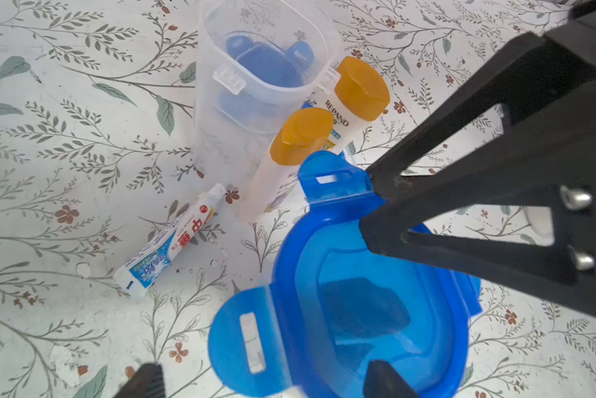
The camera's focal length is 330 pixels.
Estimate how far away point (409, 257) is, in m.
0.114
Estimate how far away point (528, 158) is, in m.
0.076
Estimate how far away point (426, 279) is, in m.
0.138
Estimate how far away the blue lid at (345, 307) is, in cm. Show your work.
True size ≈ 8.4 cm
Endpoints: (274, 266), (462, 374)
Size in the image = √((462 − 274)² + (374 − 266)²) = 217 px
Depth = focal length × true size / size in the image = 330 × 8.4 / 217 = 12.8 cm
